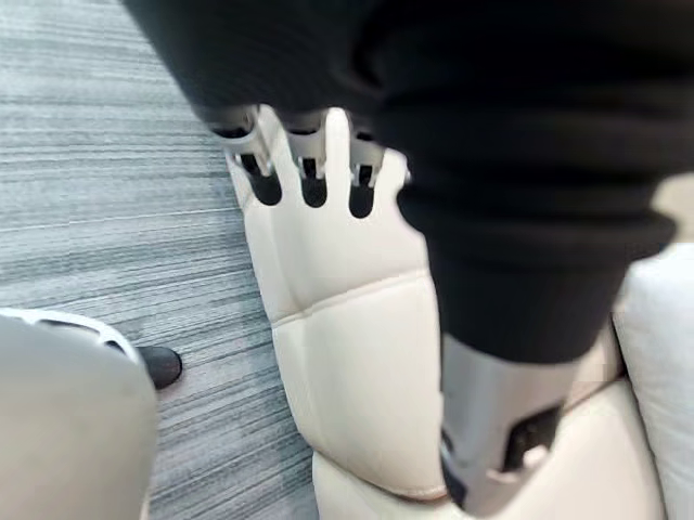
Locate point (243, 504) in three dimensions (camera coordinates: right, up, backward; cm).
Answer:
(-17.6, -36.8, -51.6)

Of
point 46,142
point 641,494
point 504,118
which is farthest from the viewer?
point 46,142

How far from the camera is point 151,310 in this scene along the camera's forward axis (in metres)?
0.51

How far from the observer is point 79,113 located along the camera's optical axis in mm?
519

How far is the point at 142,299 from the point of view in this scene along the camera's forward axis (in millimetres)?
509

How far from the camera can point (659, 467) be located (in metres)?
0.40

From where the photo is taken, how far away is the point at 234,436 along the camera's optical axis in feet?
1.73

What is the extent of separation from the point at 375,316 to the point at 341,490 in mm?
259

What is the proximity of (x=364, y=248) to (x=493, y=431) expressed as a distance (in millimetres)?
232

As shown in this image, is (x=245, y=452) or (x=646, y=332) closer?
(x=646, y=332)

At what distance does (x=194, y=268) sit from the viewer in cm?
54.9

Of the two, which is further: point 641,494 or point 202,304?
point 202,304

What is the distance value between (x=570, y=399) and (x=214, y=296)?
523 millimetres

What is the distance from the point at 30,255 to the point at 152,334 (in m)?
0.20

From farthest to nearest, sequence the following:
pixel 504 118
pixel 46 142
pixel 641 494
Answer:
pixel 46 142, pixel 641 494, pixel 504 118

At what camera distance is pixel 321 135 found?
135 millimetres

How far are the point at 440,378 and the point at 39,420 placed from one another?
7.81 inches

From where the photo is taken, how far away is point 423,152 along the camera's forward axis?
0.05 metres

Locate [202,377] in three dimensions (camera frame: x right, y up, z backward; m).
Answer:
(-0.244, -0.171, -0.522)

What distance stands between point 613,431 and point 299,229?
0.42m

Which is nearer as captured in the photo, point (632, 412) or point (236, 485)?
point (632, 412)

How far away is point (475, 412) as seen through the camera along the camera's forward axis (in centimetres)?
5.9

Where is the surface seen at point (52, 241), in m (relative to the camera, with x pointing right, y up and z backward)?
(-0.441, 0.043, -0.476)
